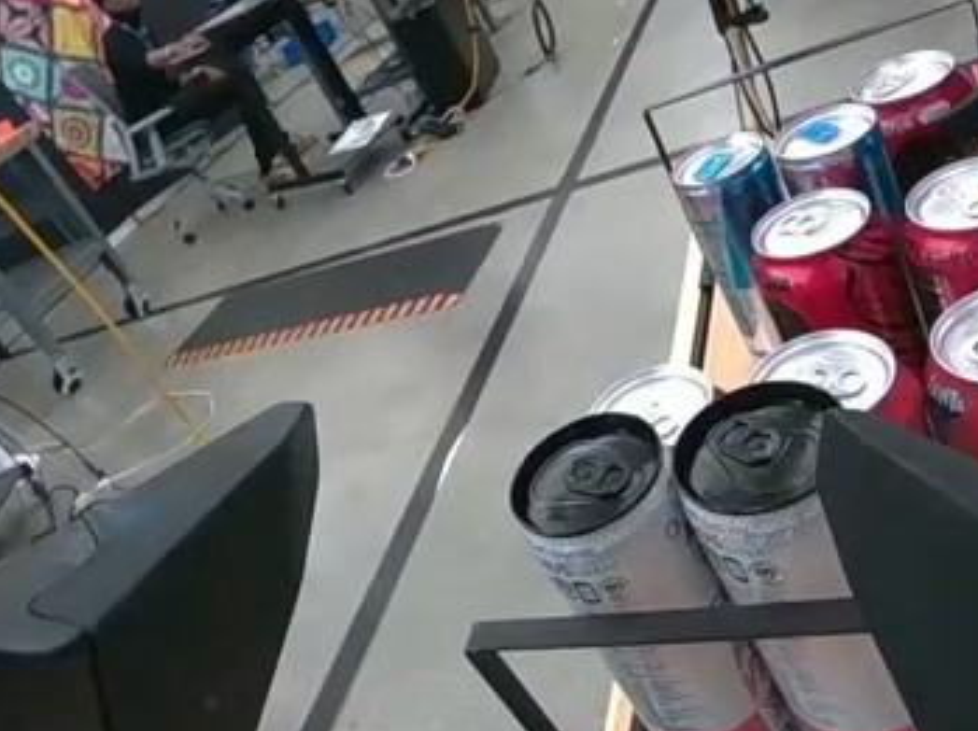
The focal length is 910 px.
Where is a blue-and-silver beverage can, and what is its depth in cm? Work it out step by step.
Location: (830, 141)
Opposite edges: (787, 187), (886, 155)
Apparent size = sqrt((886 - 787)**2 + (187 - 155)**2) = 104 px
Actual size ~ 4.9 cm
Distance = focal length * actual size / apparent size = 910 * 4.9 / 104 = 42.9 cm
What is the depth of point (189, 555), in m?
0.071
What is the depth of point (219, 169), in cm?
584.9
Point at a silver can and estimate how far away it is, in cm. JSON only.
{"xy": [744, 457], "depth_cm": 27.4}
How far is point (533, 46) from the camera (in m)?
4.895
